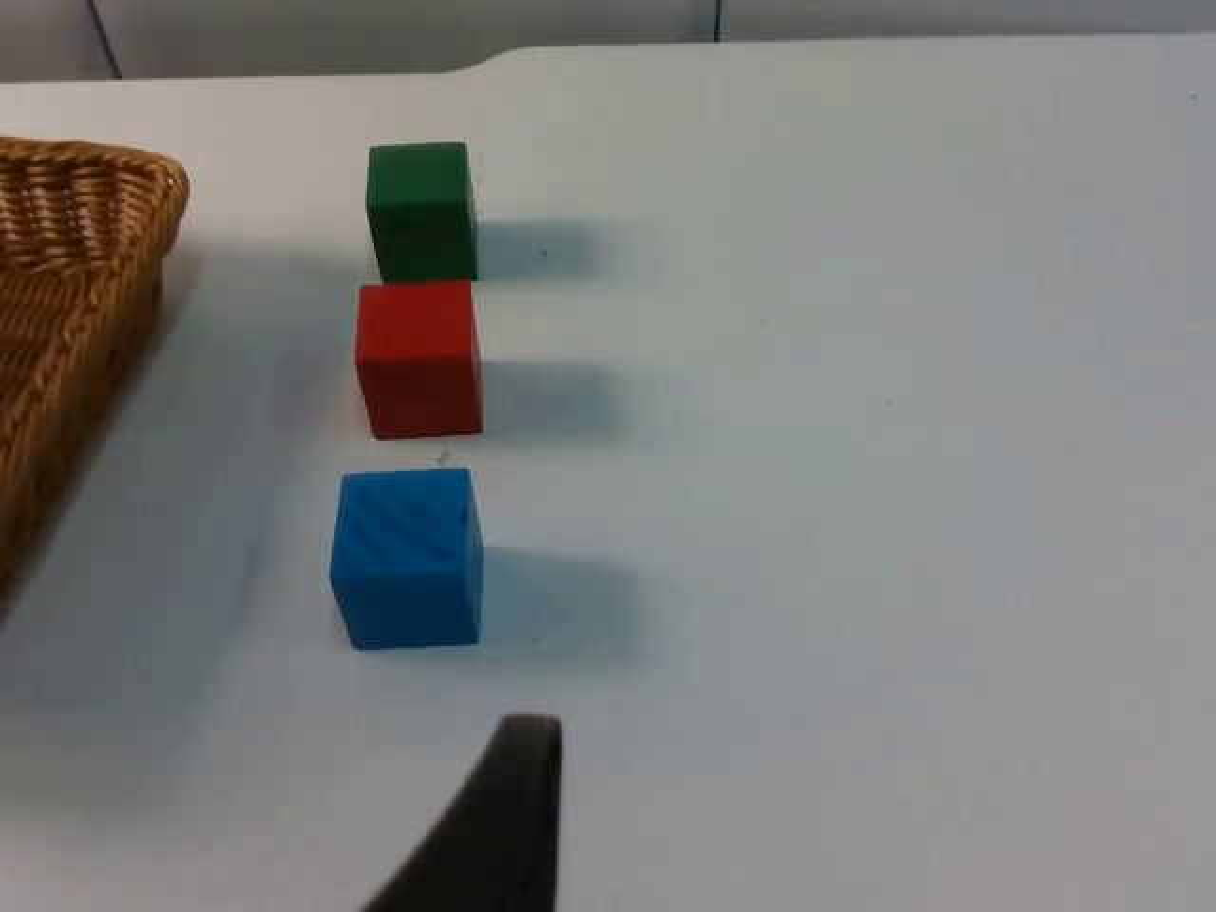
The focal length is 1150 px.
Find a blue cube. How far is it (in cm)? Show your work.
Pixel: (407, 532)
Edge pixels: (401, 471), (410, 646)
Size in pixels = sqrt((410 - 401)^2 + (646 - 471)^2) = 175 px
Real size ≈ 6.7 cm
Distance = focal length * real size / size in pixels = 1150 * 6.7 / 175 = 44.0 cm
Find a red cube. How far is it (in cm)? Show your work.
Pixel: (415, 341)
Edge pixels: (413, 283), (422, 435)
Size in pixels = sqrt((422 - 413)^2 + (435 - 283)^2) = 152 px
Real size ≈ 6.8 cm
Distance = focal length * real size / size in pixels = 1150 * 6.8 / 152 = 51.4 cm
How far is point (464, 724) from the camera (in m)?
0.429
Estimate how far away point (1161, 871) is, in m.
0.388
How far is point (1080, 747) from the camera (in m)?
0.419
